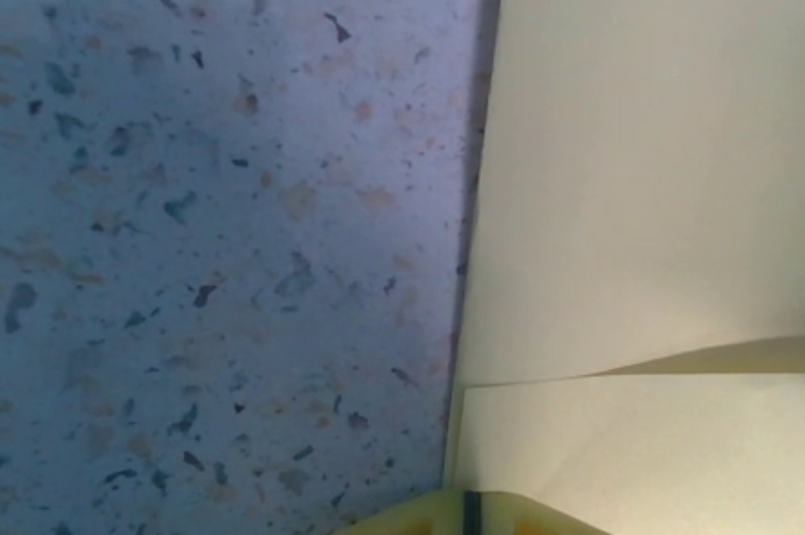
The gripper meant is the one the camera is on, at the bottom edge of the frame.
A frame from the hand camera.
the paper at (738, 181) in-plane fingertip correction - 38 millimeters to the right, 38 millimeters up
the paper at (738, 181) ahead of fingertips along the tool axis - 31 millimeters
